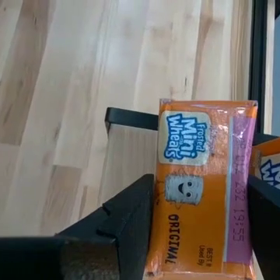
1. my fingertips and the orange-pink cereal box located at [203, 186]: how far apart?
0.017 m.
